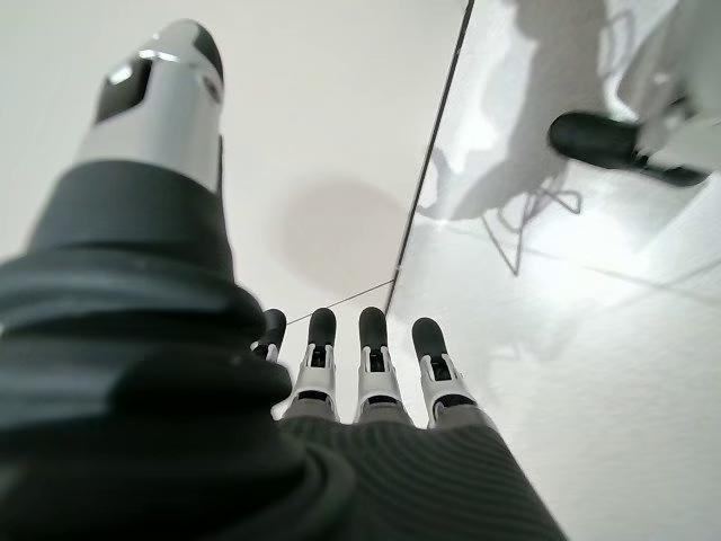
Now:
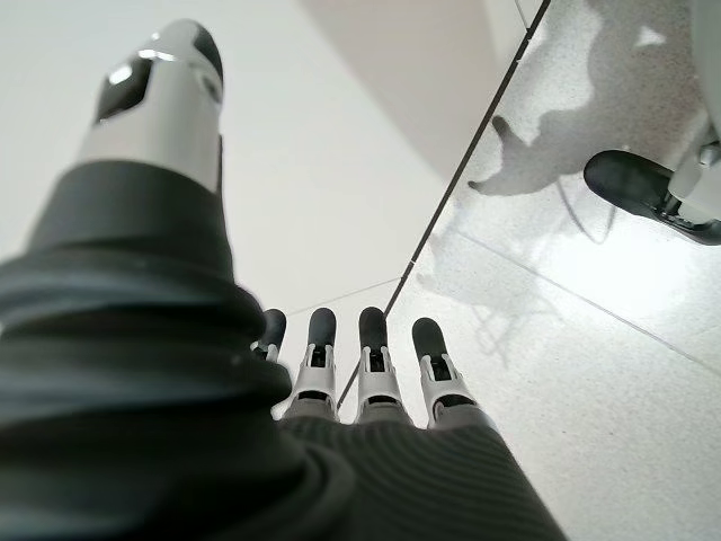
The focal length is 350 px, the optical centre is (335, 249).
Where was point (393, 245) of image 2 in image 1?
[379, 240]
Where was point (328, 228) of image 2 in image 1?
[311, 214]
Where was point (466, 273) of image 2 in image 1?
[456, 266]
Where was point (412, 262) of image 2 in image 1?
[398, 264]
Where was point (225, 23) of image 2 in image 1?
out of view
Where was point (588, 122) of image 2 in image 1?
[541, 91]
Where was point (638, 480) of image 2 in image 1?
[687, 451]
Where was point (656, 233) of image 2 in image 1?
[631, 188]
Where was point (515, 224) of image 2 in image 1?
[494, 205]
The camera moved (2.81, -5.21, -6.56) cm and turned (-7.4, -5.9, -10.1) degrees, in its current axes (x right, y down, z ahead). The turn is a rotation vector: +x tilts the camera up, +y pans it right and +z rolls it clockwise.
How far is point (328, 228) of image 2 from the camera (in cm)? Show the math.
In image 1: (311, 214)
Lens distortion: small
Without the rotation = (311, 214) rotated by (7.4, 5.9, 10.1) degrees = (358, 167)
Shift in y = 167 - 228 = -61 px
Pixels from centre = 167 - 249 = -82 px
Depth = (focal length * move down - pixels from centre * move ahead) / shift = (350 * (-5.21) - (-82) * (-6.56)) / (-61) = (-1823.5 - 537.92) / (-61) = -2361.42 / (-61) = 38.7 cm
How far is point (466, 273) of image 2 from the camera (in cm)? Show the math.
In image 1: (456, 266)
Lens distortion: small
Without the rotation = (456, 266) rotated by (7.4, 5.9, 10.1) degrees = (496, 246)
Shift in x = 496 - 466 = 30 px
Pixels from centre = 496 - 335 = 161 px
Depth = (focal length * move right - pixels from centre * move ahead) / shift = (350 * 2.81 - 161 * (-6.56)) / 30 = (983.5 - (-1056.16)) / 30 = 2039.66 / 30 = 68.0 cm
